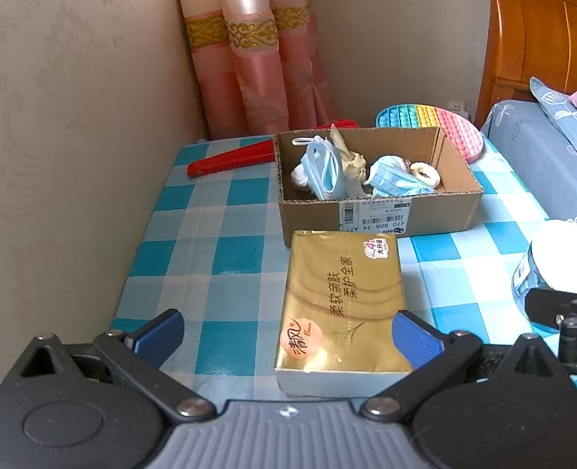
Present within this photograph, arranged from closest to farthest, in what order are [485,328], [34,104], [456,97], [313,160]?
[34,104], [485,328], [313,160], [456,97]

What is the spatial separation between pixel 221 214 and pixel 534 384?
0.379 metres

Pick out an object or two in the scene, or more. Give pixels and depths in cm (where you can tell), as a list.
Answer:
- white lid [568, 266]
- rainbow pop-it mat [434, 123]
- cardboard box [378, 214]: 31.3 cm
- red folded fan [231, 160]: 46.4 cm
- gold tissue pack [344, 300]: 22.9 cm

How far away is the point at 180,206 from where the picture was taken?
16.48 inches

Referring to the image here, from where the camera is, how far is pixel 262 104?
54.9 cm

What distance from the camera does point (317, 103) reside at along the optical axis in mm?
791

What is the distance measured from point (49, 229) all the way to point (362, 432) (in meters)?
0.275

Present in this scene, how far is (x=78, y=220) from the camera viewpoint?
25.8 centimetres

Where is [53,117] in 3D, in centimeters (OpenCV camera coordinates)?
(-20.8, -10.4, 21.4)

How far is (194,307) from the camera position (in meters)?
0.306

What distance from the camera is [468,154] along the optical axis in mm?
438

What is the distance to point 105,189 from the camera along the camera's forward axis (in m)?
0.308

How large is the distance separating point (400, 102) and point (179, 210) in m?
1.036

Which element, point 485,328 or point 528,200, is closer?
point 485,328

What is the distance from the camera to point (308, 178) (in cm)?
35.7

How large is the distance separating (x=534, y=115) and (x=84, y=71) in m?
1.184

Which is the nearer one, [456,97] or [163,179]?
[163,179]

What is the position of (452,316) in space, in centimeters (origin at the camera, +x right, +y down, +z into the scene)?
(15.6, 7.8, 27.0)
